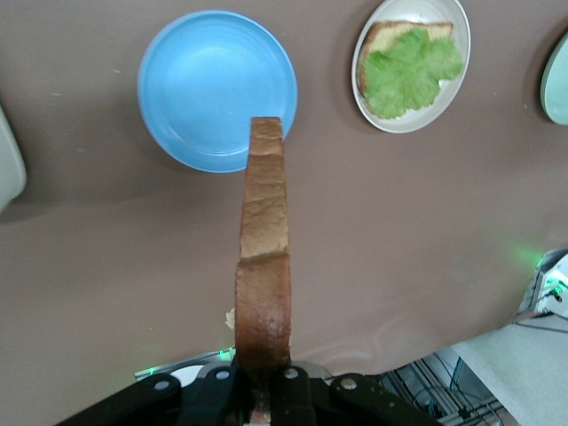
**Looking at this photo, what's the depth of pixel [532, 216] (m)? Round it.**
approximately 0.81 metres

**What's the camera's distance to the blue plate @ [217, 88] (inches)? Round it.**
approximately 18 inches

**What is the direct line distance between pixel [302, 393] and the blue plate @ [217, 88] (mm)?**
approximately 423 millimetres

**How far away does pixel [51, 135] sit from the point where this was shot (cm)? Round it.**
approximately 42 centimetres

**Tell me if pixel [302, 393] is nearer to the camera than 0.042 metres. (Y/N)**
N

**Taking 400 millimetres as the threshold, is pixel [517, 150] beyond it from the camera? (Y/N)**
Y

